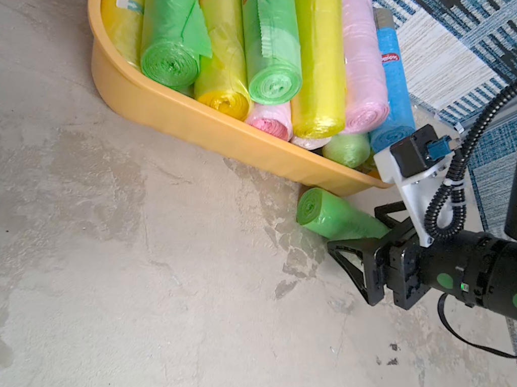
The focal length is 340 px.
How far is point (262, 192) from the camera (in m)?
0.362
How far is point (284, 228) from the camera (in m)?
0.365
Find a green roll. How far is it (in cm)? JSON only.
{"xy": [272, 42], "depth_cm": 24.3}
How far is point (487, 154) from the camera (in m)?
0.719
